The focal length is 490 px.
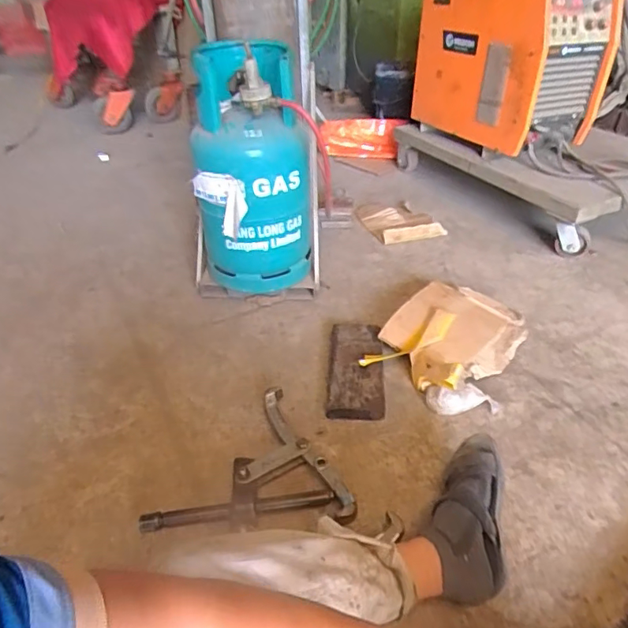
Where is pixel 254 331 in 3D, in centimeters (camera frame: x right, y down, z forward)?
(-15.5, 4.6, 128.8)

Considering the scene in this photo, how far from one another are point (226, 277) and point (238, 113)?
0.42 meters

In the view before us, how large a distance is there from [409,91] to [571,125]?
97.3 centimetres

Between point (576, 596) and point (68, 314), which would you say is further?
point (68, 314)

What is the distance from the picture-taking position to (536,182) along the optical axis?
5.205 ft

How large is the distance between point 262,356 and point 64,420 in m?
0.45

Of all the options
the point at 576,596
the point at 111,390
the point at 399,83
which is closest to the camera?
the point at 576,596

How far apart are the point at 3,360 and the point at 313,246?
83.0 centimetres

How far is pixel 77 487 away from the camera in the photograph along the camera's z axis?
89.8 cm

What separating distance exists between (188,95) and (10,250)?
1.39m

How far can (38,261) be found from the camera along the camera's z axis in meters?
1.60

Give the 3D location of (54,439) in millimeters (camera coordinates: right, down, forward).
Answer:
(-531, 257, 1011)

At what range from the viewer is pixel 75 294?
4.735 ft

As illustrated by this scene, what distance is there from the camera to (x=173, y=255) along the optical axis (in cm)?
168.5

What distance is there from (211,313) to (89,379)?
0.35 metres

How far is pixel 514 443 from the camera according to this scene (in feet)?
3.22

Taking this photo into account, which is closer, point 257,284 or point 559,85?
point 257,284

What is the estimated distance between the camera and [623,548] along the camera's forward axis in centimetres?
81.1

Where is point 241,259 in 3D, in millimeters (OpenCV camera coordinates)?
(-193, -145, 1307)

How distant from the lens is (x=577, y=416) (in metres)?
1.04

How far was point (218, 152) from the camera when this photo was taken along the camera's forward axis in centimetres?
118.0

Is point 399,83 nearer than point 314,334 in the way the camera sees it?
No

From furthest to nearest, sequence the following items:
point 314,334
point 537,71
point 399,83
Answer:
point 399,83
point 537,71
point 314,334
